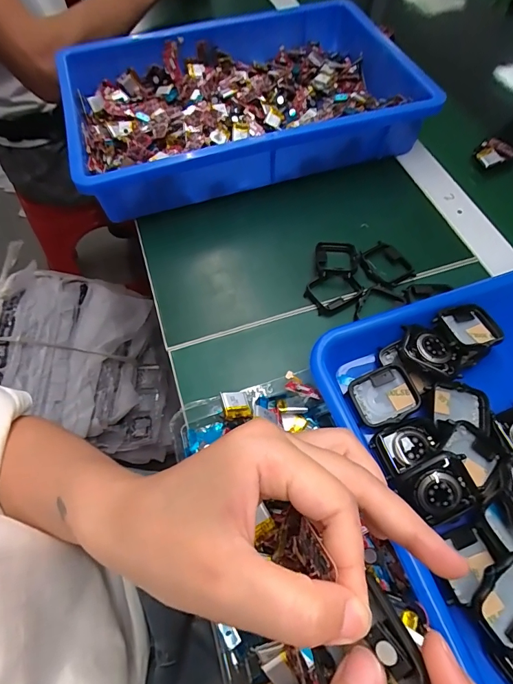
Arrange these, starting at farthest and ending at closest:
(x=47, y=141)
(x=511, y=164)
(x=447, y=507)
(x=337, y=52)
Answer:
(x=511, y=164) → (x=47, y=141) → (x=337, y=52) → (x=447, y=507)

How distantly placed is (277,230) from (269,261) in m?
0.048

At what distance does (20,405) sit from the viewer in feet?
0.944

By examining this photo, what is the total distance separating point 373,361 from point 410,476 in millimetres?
87

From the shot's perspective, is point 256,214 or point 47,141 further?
point 47,141

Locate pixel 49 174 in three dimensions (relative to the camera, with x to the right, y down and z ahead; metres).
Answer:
(-0.443, -0.358, 0.825)

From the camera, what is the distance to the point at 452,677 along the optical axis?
116 millimetres

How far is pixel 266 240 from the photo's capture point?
39.9 centimetres

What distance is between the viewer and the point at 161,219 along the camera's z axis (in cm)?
40.7

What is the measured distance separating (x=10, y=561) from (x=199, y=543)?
12.9 centimetres

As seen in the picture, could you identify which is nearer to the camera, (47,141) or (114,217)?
(114,217)

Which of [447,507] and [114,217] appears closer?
[447,507]

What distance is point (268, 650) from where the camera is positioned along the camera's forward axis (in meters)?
0.207

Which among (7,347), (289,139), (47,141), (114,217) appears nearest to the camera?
(289,139)

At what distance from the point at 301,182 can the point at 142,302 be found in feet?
1.786

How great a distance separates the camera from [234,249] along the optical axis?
1.296 feet

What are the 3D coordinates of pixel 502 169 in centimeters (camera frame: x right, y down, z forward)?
(79.2, -55.6, 123.1)

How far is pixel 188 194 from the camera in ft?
1.240

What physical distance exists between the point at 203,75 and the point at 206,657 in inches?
23.54

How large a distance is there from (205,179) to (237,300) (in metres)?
0.121

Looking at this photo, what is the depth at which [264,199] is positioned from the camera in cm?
41.1

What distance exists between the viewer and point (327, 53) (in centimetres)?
47.9

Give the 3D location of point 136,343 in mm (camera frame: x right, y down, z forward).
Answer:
(-271, 3, 870)
